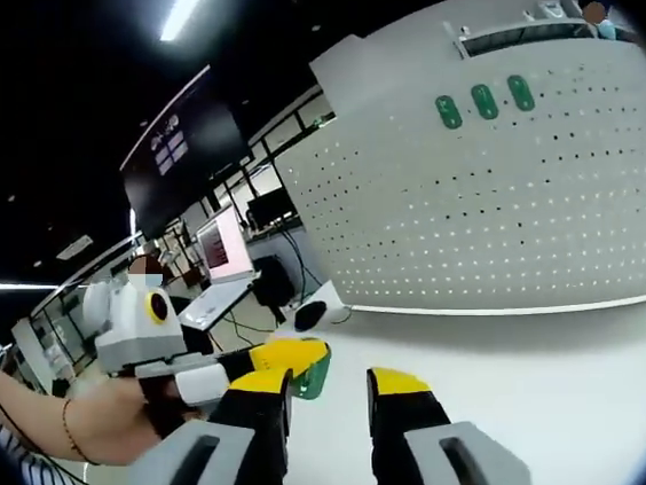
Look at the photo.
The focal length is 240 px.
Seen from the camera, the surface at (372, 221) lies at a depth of 0.399 m.
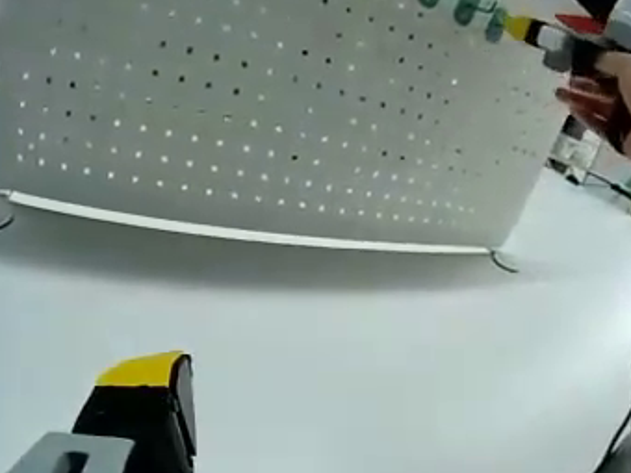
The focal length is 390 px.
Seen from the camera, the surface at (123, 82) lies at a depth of 0.300 m.
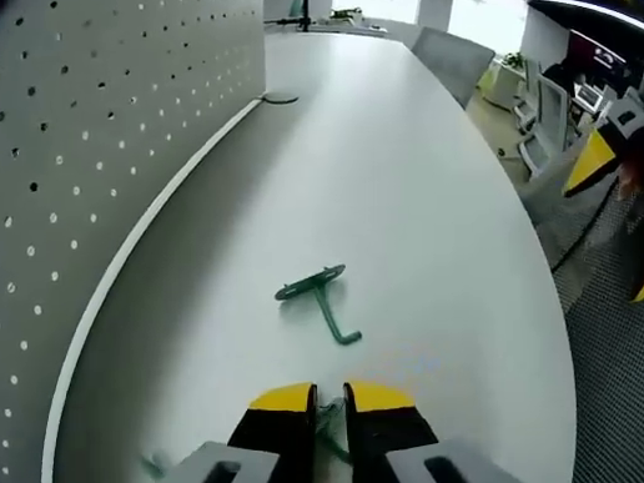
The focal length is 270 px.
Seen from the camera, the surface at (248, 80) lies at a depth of 0.315 m.
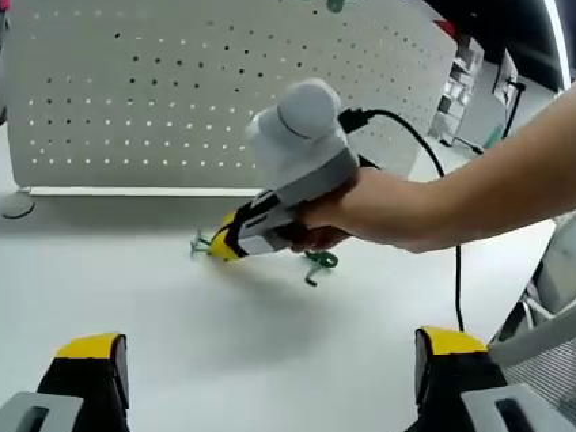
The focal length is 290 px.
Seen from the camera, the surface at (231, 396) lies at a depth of 0.183 m.
